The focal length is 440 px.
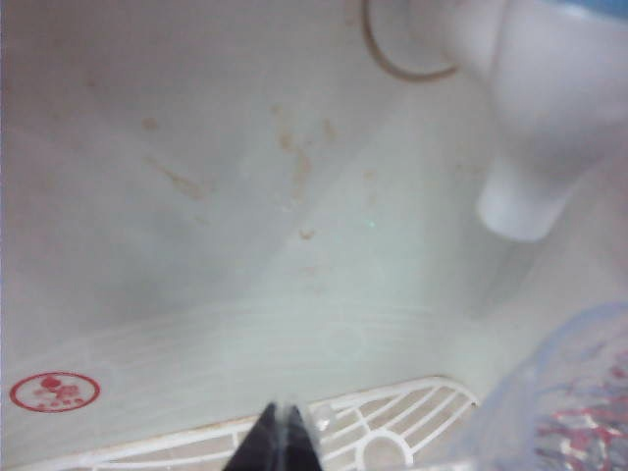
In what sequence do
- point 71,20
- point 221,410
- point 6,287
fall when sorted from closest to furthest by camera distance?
1. point 71,20
2. point 6,287
3. point 221,410

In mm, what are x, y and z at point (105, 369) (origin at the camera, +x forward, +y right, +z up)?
(138, -67, -41)

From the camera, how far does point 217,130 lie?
0.093 m

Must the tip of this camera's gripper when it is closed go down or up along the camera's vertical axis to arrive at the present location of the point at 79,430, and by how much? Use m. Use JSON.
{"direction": "down", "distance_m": 0.031}

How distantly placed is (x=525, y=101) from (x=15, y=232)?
10.2 centimetres

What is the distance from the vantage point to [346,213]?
12.0 centimetres

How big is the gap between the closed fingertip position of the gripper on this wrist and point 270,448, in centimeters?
1.4

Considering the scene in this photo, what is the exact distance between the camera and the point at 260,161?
0.332 feet

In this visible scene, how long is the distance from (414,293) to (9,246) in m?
0.117

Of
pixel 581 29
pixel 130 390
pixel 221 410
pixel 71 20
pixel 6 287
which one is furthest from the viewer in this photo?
pixel 221 410

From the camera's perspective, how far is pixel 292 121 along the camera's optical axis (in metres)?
0.096

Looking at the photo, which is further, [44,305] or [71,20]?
[44,305]

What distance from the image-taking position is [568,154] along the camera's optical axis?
0.056m

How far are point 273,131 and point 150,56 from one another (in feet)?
0.091

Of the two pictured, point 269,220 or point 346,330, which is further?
point 346,330

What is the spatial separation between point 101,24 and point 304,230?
2.54 inches

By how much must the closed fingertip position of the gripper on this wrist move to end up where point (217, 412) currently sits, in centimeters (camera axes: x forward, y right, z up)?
(8.0, -3.2, -3.1)

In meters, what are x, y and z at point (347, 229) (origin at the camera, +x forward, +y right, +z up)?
(0.124, 0.007, 0.002)

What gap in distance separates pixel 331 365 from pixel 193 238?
3.41 inches

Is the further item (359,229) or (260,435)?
(359,229)

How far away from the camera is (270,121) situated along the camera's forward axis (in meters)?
0.095

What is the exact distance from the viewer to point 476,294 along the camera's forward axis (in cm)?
16.5

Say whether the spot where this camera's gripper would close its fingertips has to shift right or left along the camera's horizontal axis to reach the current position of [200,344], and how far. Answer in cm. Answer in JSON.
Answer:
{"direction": "left", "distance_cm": 2.9}

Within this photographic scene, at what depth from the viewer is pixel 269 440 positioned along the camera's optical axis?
0.272 ft

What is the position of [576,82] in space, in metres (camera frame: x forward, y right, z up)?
(0.048, 0.027, 0.017)

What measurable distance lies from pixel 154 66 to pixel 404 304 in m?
0.111

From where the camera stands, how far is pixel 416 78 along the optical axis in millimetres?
97
